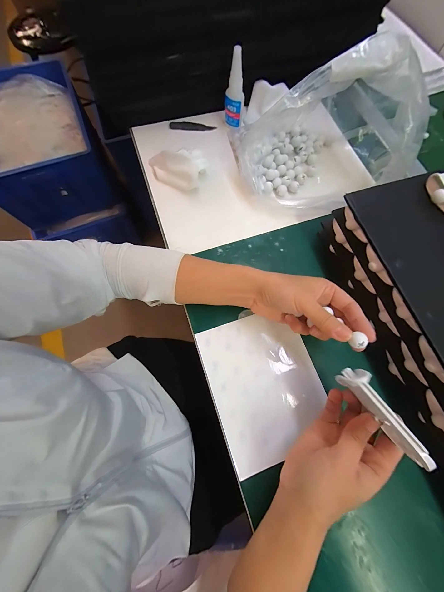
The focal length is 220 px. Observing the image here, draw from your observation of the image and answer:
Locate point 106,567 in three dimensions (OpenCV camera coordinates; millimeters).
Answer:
(-89, 210, 171)

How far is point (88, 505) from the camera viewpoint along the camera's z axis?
7.22 inches

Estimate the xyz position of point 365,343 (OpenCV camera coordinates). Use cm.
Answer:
(13.8, 4.6, 21.3)

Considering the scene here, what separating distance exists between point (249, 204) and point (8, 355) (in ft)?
1.149

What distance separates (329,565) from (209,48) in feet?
2.237

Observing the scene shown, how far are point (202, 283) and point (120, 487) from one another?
0.227m

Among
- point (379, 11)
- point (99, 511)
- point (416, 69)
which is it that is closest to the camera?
point (99, 511)

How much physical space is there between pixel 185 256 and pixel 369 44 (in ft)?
1.108

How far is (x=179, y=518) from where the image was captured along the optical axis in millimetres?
321

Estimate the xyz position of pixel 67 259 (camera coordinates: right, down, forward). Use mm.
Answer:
(-168, -40, 241)

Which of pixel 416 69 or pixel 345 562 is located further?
pixel 416 69

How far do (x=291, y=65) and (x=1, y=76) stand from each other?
113.5 centimetres

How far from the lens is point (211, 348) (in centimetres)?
29.5

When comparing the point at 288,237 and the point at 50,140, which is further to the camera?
the point at 50,140

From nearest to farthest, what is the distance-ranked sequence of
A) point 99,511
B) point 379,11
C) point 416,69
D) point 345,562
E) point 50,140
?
point 99,511 < point 345,562 < point 416,69 < point 379,11 < point 50,140

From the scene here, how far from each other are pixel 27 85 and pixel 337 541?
4.868 ft

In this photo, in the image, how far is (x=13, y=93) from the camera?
0.835m

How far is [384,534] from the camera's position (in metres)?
0.244

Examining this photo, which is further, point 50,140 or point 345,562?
point 50,140

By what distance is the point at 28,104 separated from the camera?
0.838m

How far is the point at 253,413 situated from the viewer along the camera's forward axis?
270 millimetres

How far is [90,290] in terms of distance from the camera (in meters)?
0.258

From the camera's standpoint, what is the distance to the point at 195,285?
10.92 inches
